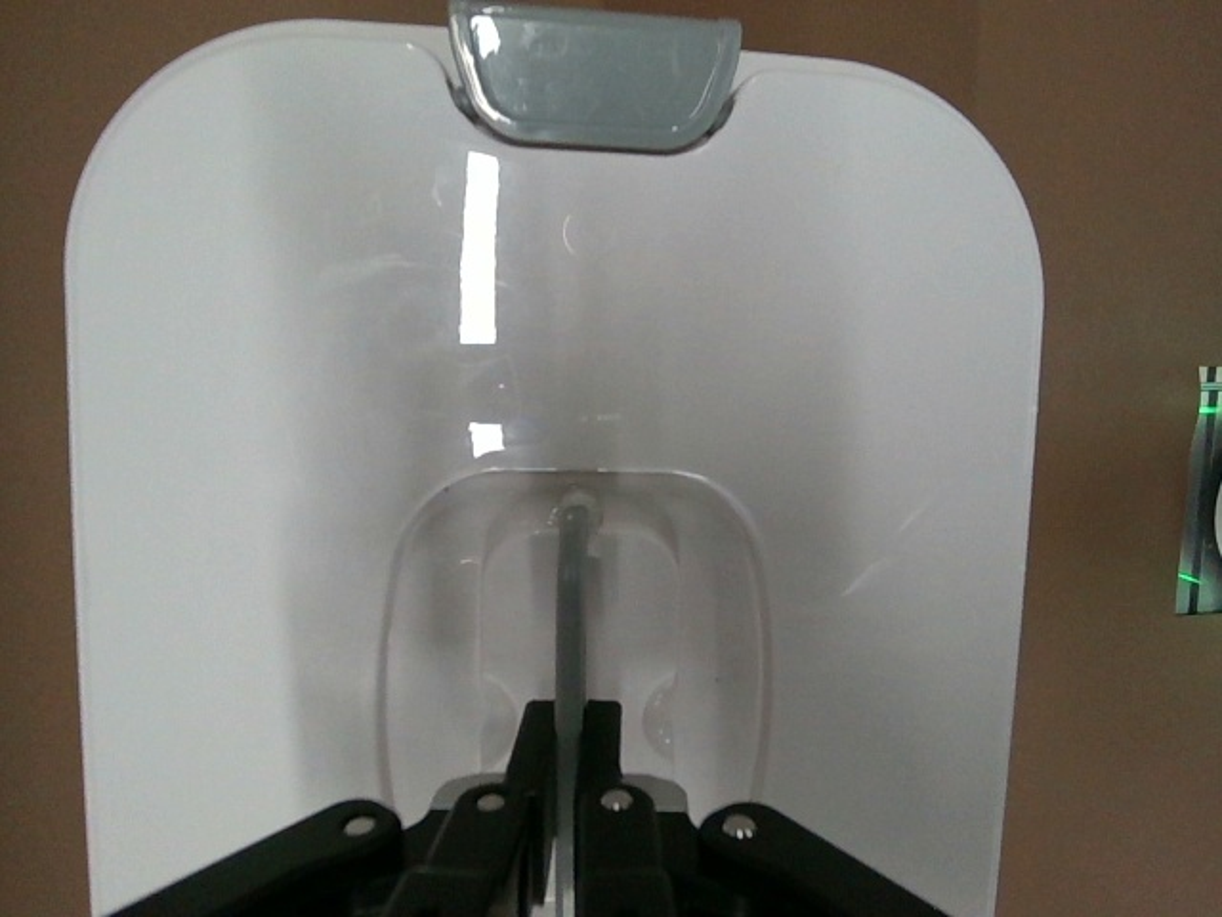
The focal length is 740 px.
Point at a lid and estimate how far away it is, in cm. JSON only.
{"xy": [266, 480], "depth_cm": 17.7}
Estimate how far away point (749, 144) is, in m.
0.169
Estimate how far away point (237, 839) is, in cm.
17.0
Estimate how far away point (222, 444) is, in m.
0.173
